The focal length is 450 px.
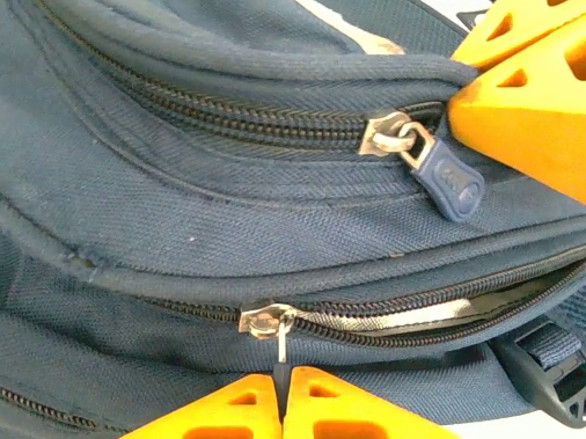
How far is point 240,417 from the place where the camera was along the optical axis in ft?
0.234

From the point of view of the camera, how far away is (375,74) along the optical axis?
88 millimetres

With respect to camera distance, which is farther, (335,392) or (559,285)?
(559,285)

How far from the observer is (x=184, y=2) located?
121 millimetres

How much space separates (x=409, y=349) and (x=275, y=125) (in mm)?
68

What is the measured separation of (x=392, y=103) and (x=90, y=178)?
0.067 metres

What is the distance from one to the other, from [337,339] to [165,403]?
4.5 centimetres

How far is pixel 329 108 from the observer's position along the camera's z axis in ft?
0.297

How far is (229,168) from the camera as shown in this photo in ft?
0.318

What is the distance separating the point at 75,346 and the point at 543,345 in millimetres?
134

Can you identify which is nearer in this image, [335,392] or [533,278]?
[335,392]

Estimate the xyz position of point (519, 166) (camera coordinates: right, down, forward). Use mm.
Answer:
(48, -11, 98)

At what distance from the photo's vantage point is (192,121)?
0.312 feet

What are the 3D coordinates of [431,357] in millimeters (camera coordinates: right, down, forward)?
(38, 38, 125)

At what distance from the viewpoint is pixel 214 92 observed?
8.8 centimetres

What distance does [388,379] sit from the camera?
121mm

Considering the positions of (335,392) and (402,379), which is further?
(402,379)
